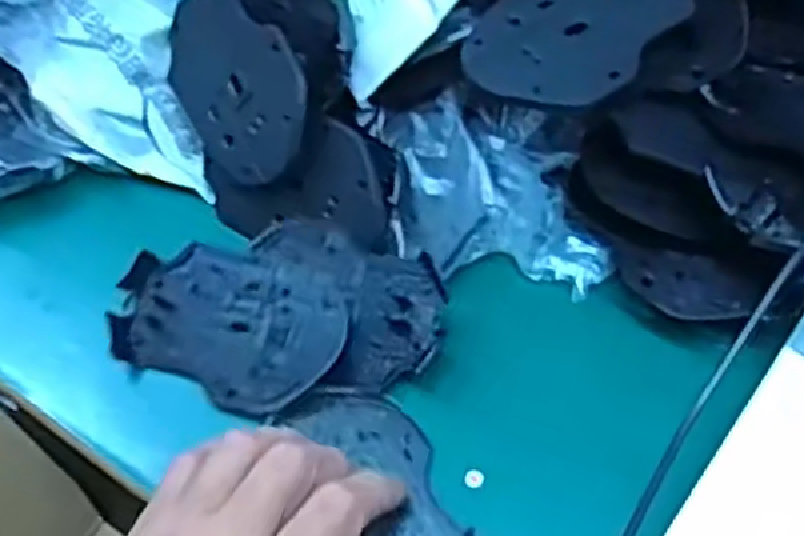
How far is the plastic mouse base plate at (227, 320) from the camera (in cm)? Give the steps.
Endpoints: (125, 275), (330, 369)
Real size ~ 10.7 cm
Apparent size = sqrt((330 - 125)**2 + (369 - 275)**2) = 226 px
Focal length ~ 1010 px
Distance from the camera = focal length * real size / apparent size = 1010 * 10.7 / 226 = 47.8 cm
